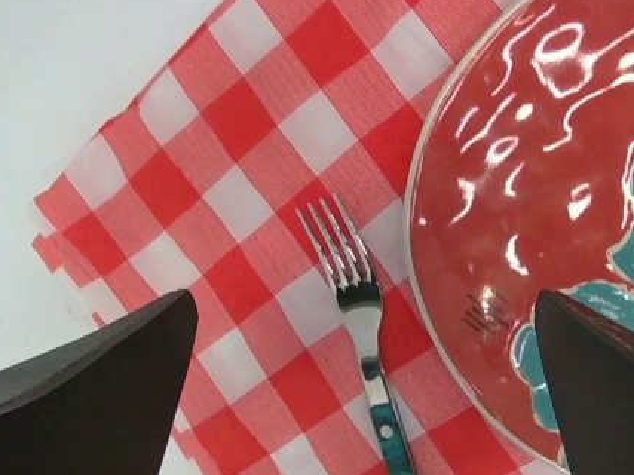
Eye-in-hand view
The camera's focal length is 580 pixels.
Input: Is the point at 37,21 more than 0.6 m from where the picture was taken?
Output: Nope
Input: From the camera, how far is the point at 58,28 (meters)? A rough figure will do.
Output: Roughly 0.35 m
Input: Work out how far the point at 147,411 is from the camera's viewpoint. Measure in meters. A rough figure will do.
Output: Roughly 0.12 m
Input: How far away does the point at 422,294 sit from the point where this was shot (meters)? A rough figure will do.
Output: Roughly 0.24 m
